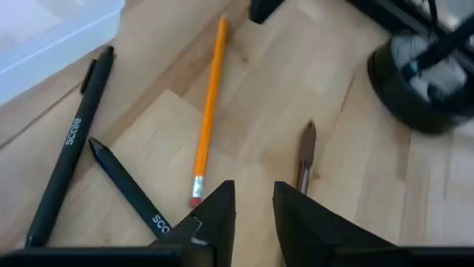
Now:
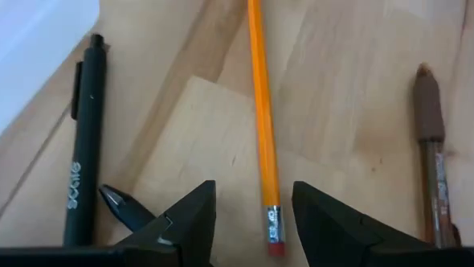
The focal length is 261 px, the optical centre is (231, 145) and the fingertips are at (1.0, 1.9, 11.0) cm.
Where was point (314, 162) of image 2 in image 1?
[232, 160]
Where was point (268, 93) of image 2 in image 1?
[213, 112]
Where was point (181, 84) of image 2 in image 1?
[158, 92]
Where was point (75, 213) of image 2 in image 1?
[69, 148]
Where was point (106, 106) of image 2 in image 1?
[104, 91]
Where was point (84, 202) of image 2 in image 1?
[76, 144]
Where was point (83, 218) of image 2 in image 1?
[74, 152]
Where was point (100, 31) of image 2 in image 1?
[113, 45]
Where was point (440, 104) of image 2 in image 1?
[315, 145]
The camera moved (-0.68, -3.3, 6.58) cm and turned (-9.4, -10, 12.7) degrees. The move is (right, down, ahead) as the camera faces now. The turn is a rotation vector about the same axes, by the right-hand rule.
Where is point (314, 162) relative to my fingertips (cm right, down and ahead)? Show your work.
Same point in image 1: (232, 160)
Lens distortion: small
Corrected for the turn = (232, 160) rotated by (9.4, 10, -12.7) degrees = (276, 111)
Shift in y = 111 - 162 = -51 px
Pixels from centre = 111 - 145 = -34 px
Depth = (focal length * move down - pixels from centre * move ahead) / shift = (261 * (-3.3) - (-34) * 6.58) / (-51) = (-861.3 - (-223.72)) / (-51) = -637.58 / (-51) = 12.5 cm
Right of the camera = (x - centre x) * depth / focal length = (314 - 231) * 12.5 / 261 = 4.0 cm
Down from the camera = (y - centre y) * depth / focal length = (162 - 145) * 12.5 / 261 = 0.8 cm
Offset = (right, down, depth) - fingertips = (4.0, 0.8, 12.5) - (1.0, 1.9, 11.0) = (3.0, -1.1, 1.5) cm
Between the fingers? no
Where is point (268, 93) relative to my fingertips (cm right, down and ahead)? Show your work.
Same point in image 1: (213, 112)
Lens distortion: small
Corrected for the turn = (213, 112) rotated by (9.4, 10, -12.7) degrees = (247, 67)
Shift in y = 67 - 93 = -26 px
Pixels from centre = 67 - 145 = -78 px
Depth = (focal length * move down - pixels from centre * move ahead) / shift = (261 * (-3.3) - (-78) * 6.58) / (-26) = (-861.3 - (-513.24)) / (-26) = -348.06 / (-26) = 13.4 cm
Right of the camera = (x - centre x) * depth / focal length = (268 - 231) * 13.4 / 261 = 1.9 cm
Down from the camera = (y - centre y) * depth / focal length = (93 - 145) * 13.4 / 261 = -2.7 cm
Offset = (right, down, depth) - fingertips = (1.9, -2.7, 13.4) - (1.0, 1.9, 11.0) = (0.9, -4.6, 2.4) cm
Between the fingers? no
